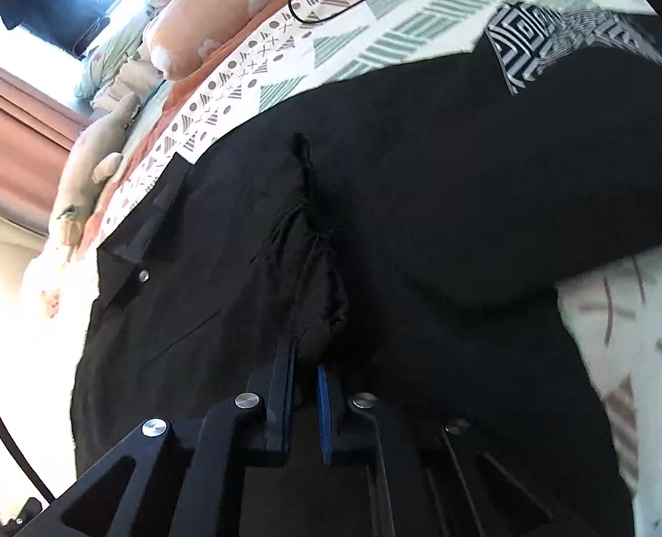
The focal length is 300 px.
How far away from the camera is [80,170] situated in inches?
26.34

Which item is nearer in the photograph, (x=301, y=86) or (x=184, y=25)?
(x=301, y=86)

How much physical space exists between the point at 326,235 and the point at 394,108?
0.087 m

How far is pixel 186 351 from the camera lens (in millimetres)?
174

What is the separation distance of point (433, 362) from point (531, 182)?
8.0 cm

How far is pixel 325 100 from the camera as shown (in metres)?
0.193

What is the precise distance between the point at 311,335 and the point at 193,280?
12.5cm

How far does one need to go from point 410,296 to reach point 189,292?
153 millimetres

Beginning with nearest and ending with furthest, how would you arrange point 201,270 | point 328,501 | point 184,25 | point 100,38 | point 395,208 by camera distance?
1. point 328,501
2. point 395,208
3. point 201,270
4. point 184,25
5. point 100,38

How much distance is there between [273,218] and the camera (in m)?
0.168

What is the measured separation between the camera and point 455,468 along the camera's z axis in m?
0.056

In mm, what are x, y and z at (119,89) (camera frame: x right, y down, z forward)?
(-803, -702, 826)

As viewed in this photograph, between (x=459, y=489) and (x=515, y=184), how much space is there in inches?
4.12

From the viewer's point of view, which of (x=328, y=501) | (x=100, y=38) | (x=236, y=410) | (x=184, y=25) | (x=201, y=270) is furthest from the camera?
(x=100, y=38)

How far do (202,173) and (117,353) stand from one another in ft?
0.608

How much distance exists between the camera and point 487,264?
0.106m

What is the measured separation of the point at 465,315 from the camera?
110 millimetres

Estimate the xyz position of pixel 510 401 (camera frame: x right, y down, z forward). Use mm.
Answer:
(67, 48, 91)

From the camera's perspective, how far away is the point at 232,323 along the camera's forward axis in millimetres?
158

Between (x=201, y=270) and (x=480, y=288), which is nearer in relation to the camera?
(x=480, y=288)

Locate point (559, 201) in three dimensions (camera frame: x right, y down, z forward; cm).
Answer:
(8.5, -2.4, 8.8)

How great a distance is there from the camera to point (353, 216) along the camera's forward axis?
0.154m

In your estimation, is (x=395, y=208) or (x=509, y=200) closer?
(x=509, y=200)
